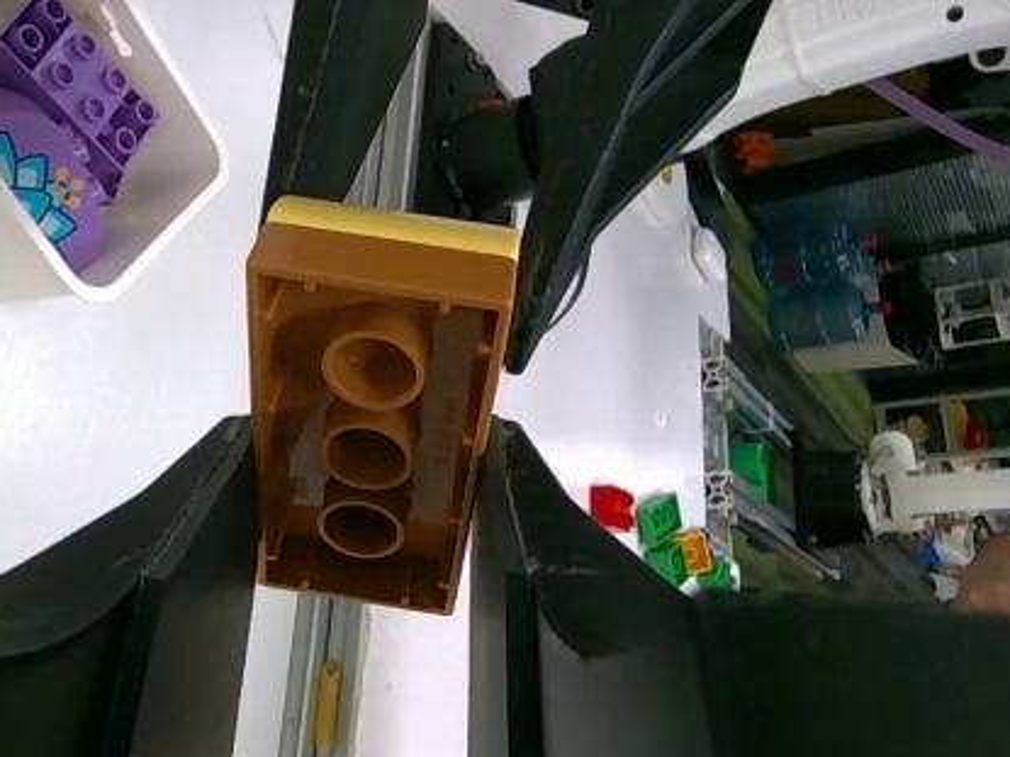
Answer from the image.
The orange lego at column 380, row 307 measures 31 millimeters across.
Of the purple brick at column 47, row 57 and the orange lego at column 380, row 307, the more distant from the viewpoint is the purple brick.
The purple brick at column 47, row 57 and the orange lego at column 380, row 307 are 259 millimeters apart.
